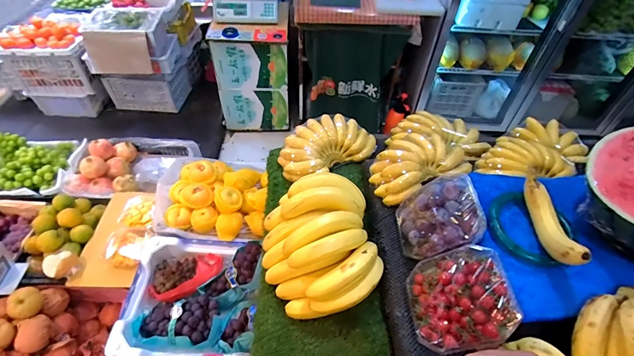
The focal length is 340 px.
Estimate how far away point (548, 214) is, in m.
0.533
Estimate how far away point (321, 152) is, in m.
0.820
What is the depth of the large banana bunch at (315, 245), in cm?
64.1
